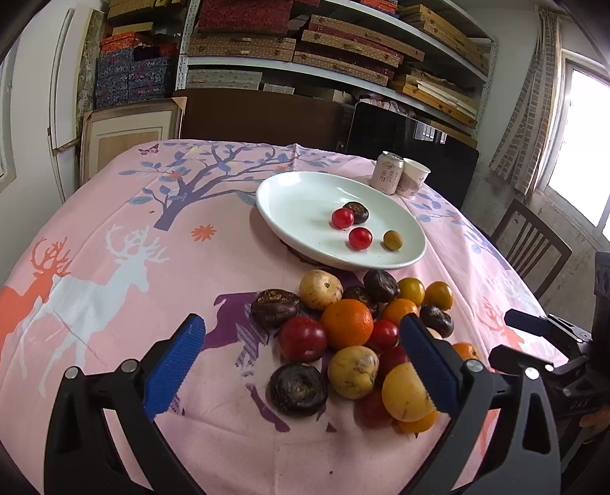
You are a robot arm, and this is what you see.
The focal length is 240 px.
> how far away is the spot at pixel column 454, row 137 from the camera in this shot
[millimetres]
approximately 1199 millimetres
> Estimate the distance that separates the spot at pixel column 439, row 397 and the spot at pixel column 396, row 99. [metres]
approximately 1.480 metres
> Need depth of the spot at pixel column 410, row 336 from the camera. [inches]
approximately 3.8 inches
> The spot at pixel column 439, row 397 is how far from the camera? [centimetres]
approximately 6.3 centimetres
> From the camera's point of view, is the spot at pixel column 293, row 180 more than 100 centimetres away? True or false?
false
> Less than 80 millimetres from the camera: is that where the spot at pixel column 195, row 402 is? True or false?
false
